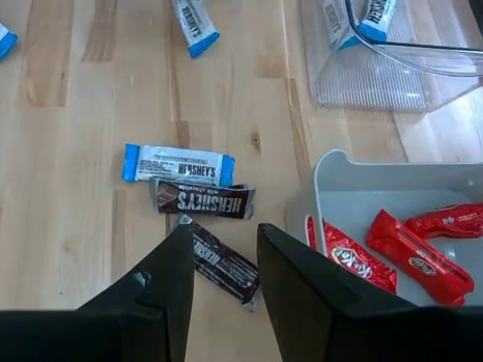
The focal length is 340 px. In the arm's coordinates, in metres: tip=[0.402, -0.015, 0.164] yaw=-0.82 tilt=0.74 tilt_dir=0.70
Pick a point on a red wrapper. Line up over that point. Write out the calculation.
Red wrapper: pixel (448, 283)
Where the gripper would land: (204, 288)
Gap right in the image ≈ 0.187 m
Gap up in the image ≈ 0.002 m
Image right, in the arm's axes = (cos(yaw), sin(yaw)) = (cos(-0.82), sin(-0.82)) = (0.682, -0.731)
Image up, in the arm's axes = (-sin(yaw), cos(yaw)) = (0.731, 0.682)
Move = gap right * image right + gap up * image up = 0.187 * (0.682, -0.731) + 0.002 * (0.731, 0.682) = (0.129, -0.135) m
New position = tip + move = (0.402, -0.015) + (0.129, -0.135) = (0.531, -0.150) m
Length of the move = sqrt(0.129^2 + (-0.135)^2) = 0.187 m
Already lined up (within 0.02 m)? 0.187 >= 0.02, so no
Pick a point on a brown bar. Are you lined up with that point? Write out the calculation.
Brown bar: pixel (178, 197)
Where the gripper would land: (204, 288)
Gap right in the image ≈ -0.021 m
Gap up in the image ≈ 0.069 m
Image right, in the arm's axes = (cos(yaw), sin(yaw)) = (cos(-0.82), sin(-0.82)) = (0.682, -0.731)
Image up, in the arm's axes = (-sin(yaw), cos(yaw)) = (0.731, 0.682)
Move = gap right * image right + gap up * image up = -0.021 * (0.682, -0.731) + 0.069 * (0.731, 0.682) = (0.036, 0.062) m
New position = tip + move = (0.402, -0.015) + (0.036, 0.062) = (0.438, 0.047) m
Length of the move = sqrt(0.036^2 + 0.062^2) = 0.072 m
Lined up (within 0.02 m)? 0.072 >= 0.02, so no
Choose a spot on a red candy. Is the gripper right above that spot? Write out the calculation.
Red candy: pixel (462, 221)
Where the gripper would land: (204, 288)
Gap right in the image ≈ 0.210 m
Gap up in the image ≈ 0.050 m
Image right, in the arm's axes = (cos(yaw), sin(yaw)) = (cos(-0.82), sin(-0.82)) = (0.682, -0.731)
Image up, in the arm's axes = (-sin(yaw), cos(yaw)) = (0.731, 0.682)
Move = gap right * image right + gap up * image up = 0.210 * (0.682, -0.731) + 0.050 * (0.731, 0.682) = (0.180, -0.119) m
New position = tip + move = (0.402, -0.015) + (0.180, -0.119) = (0.582, -0.134) m
Length of the move = sqrt(0.180^2 + (-0.119)^2) = 0.216 m
Lined up (within 0.02 m)? 0.216 >= 0.02, so no
